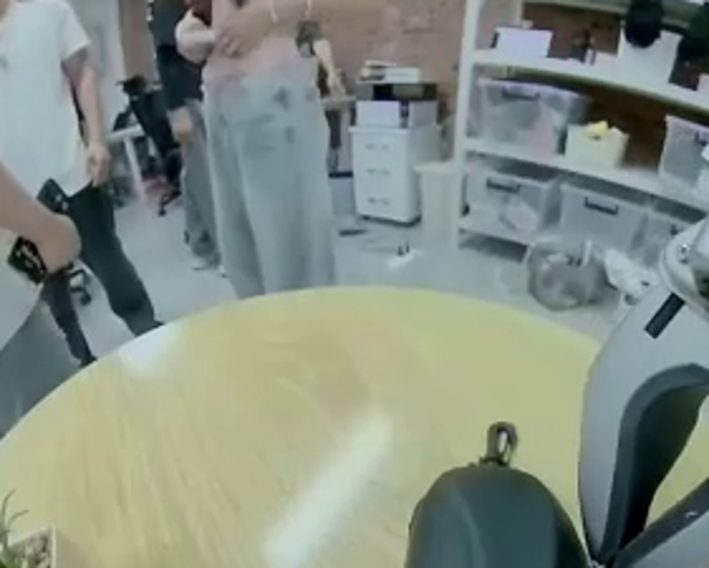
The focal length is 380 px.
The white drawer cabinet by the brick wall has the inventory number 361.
Input: What's the distance from my viewpoint to pixel (382,483), in cm?
Output: 18.4 centimeters
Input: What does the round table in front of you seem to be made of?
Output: Light-coloured wood
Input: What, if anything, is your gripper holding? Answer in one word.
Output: Nothing
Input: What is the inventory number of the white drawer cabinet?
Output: The white drawer cabinet's inventory number is 361.
Input: For this image, determine the depth of the spot near (187,432). In cm, please.
Output: 24.5 centimeters
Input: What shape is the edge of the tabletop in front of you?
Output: The tabletop has a curved, rounded edge.
Input: What distance is pixel (493,107) from the camera at, in cm?
Output: 197.7 centimeters
